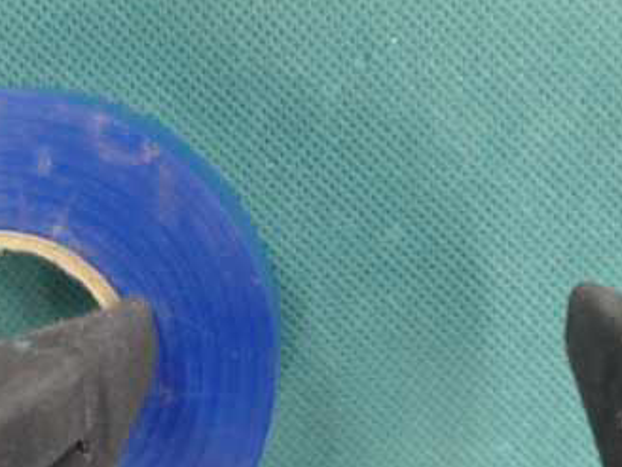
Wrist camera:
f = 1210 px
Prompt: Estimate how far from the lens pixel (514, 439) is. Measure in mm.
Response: It's about 184 mm away.

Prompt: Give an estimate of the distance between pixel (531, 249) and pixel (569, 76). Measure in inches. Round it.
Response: Looks like 1 in.

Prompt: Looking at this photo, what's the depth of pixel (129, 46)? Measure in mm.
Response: Approximately 177 mm.

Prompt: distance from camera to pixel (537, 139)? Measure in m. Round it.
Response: Somewhere near 0.18 m.

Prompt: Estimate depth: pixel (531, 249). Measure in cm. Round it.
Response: It's 18 cm away.

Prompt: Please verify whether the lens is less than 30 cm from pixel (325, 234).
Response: Yes.

